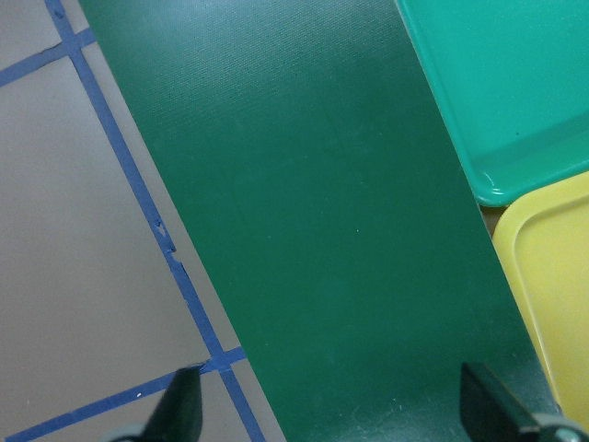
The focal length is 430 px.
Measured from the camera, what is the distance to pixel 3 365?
1.052ft

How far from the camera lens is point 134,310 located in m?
0.31

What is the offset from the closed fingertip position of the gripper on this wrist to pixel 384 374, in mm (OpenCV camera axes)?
(37, 28, 78)

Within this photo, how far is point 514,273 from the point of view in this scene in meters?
0.27

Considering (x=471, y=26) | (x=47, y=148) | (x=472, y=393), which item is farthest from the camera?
(x=47, y=148)

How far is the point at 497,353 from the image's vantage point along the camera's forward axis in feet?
0.77

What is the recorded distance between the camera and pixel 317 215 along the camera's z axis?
0.23 meters

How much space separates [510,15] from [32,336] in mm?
403

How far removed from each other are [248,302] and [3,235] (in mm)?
202

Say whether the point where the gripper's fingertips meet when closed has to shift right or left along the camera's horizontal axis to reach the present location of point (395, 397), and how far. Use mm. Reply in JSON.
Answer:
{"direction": "right", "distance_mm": 44}

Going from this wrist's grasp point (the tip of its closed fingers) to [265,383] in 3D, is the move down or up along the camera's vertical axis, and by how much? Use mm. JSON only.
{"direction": "down", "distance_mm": 33}

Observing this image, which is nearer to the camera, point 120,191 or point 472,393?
point 472,393

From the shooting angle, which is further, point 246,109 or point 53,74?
point 53,74

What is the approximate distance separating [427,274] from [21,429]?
32.6 cm

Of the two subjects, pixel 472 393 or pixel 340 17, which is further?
pixel 340 17

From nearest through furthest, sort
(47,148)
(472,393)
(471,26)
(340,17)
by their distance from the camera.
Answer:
(472,393) < (340,17) < (471,26) < (47,148)

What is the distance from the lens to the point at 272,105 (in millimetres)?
223

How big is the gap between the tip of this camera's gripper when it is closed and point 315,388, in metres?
0.09

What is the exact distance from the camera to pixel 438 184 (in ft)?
0.74

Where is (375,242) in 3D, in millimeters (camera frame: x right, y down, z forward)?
(43, 12, 230)

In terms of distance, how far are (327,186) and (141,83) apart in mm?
111

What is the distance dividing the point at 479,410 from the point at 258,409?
222 mm

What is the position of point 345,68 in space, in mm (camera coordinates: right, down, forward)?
(25, -78, 219)

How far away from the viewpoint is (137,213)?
0.30 metres

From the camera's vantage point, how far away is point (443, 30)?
0.28m

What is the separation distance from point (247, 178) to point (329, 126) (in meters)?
0.05

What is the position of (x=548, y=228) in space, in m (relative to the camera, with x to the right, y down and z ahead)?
(0.173, 0.005, 0.293)
